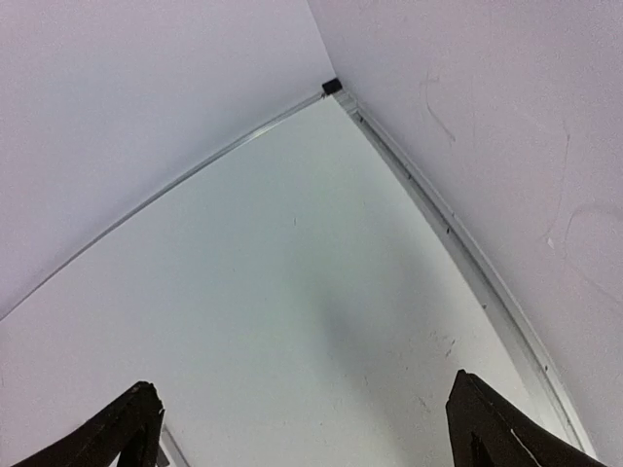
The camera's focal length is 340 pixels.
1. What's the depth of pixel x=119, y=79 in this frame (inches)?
15.7
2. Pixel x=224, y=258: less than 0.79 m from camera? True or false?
true
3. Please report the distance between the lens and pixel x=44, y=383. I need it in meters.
0.454
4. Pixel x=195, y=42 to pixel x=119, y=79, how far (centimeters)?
12.3
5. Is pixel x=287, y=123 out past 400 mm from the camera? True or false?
true
